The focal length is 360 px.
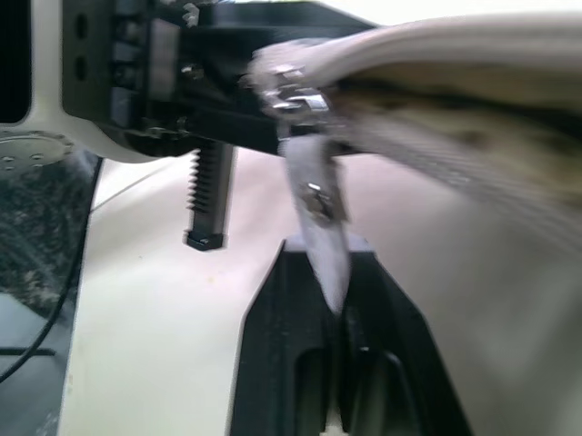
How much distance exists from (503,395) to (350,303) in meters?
0.05

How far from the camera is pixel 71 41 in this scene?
0.09 meters

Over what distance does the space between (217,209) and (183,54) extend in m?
0.06

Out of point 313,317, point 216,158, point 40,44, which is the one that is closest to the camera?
point 313,317

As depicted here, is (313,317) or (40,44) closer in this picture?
(313,317)

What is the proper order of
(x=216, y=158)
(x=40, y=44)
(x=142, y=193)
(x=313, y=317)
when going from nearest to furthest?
(x=313, y=317)
(x=40, y=44)
(x=216, y=158)
(x=142, y=193)

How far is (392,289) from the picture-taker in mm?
66

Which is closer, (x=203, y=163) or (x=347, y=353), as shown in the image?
(x=347, y=353)

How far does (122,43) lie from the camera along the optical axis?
0.306 ft

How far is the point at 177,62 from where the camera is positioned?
0.10 metres

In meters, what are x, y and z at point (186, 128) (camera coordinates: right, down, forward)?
(-0.031, -0.028, 0.112)

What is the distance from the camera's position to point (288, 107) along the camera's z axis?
0.07 m

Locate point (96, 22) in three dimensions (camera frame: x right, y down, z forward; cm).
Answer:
(-4.8, -5.0, 9.0)

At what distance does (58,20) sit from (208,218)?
0.07 metres

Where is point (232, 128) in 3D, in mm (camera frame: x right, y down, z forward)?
(-15, -25, 100)

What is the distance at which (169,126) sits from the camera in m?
0.11

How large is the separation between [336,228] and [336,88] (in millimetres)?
25

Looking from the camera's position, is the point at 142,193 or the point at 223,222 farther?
the point at 142,193

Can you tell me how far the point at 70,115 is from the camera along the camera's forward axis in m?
0.10

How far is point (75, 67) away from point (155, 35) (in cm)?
2.3

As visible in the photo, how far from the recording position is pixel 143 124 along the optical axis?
10.4 centimetres

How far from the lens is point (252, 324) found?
0.202 feet

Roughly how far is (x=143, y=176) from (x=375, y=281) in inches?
10.11
